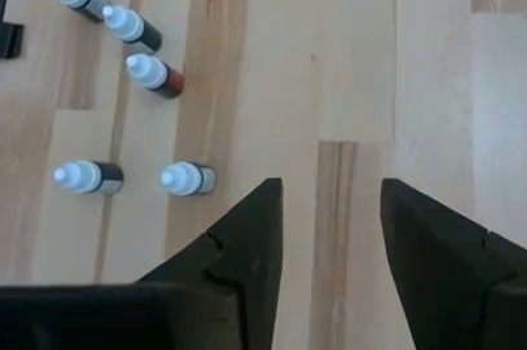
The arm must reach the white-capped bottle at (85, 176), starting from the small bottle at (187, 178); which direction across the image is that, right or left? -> Left
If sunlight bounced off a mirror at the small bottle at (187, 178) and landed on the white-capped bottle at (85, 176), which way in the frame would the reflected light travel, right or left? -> Left
